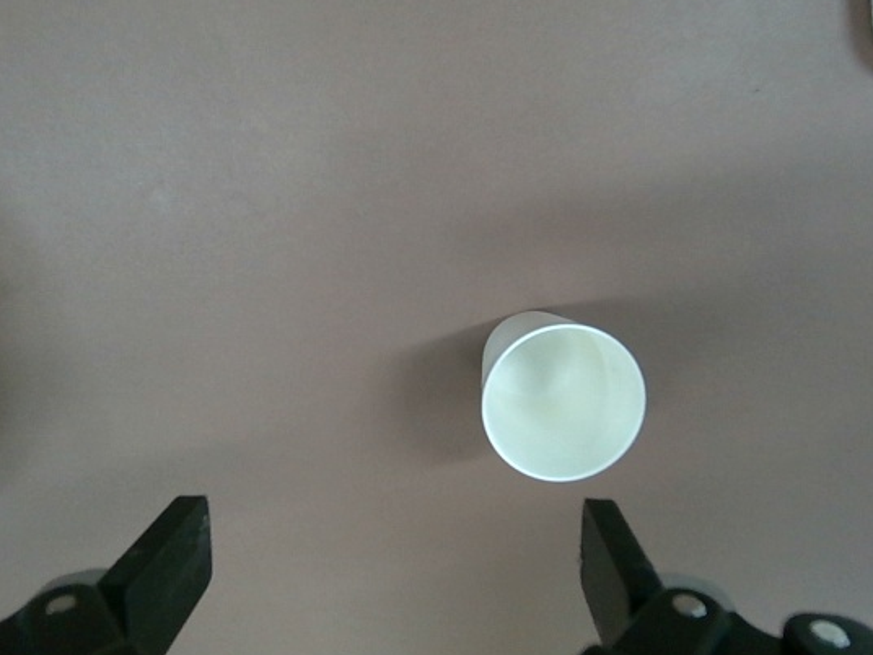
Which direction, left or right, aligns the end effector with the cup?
With the gripper as reference, the cup sits to the right.
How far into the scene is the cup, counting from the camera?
The cup sits 37.6 centimetres from the camera.
